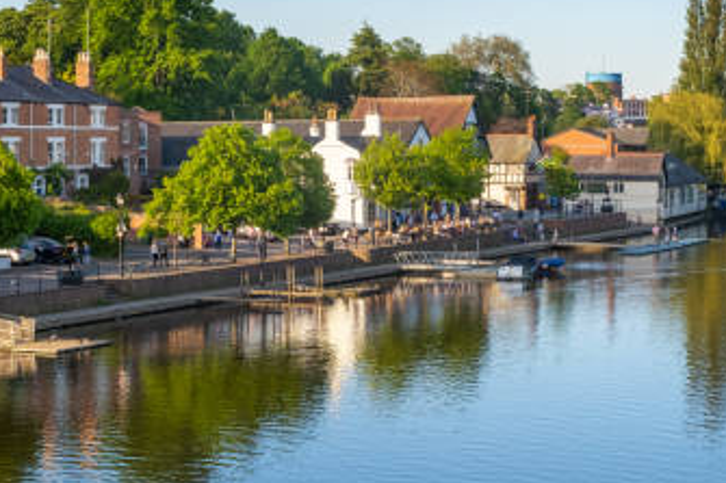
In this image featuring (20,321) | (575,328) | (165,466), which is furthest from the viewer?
(575,328)

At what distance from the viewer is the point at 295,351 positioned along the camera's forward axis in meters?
63.9

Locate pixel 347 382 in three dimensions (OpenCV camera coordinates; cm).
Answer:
(-65, 592, 5716)

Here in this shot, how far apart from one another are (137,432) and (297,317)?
28.6 m

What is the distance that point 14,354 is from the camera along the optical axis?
199ft

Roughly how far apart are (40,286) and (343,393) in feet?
73.0

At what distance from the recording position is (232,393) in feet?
178

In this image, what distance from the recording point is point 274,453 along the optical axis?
4509 cm

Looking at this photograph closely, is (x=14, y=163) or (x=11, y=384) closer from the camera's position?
(x=11, y=384)

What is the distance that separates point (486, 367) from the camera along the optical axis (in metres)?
62.0

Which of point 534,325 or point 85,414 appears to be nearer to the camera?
point 85,414

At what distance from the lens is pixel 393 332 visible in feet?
232

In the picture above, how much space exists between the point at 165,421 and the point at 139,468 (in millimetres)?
6475

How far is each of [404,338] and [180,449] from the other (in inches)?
986

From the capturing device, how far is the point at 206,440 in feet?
152

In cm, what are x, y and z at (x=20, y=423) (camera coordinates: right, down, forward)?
(-1221, 650, 4780)

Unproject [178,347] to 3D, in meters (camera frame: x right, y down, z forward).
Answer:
(-8.75, 5.05, 64.09)

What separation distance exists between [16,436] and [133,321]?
83.9ft

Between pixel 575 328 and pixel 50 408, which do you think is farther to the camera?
pixel 575 328

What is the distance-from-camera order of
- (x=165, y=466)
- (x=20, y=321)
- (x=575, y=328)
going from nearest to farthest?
(x=165, y=466) < (x=20, y=321) < (x=575, y=328)

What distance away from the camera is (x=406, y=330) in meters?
71.8

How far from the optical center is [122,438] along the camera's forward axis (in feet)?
152

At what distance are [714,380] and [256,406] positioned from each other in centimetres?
2078
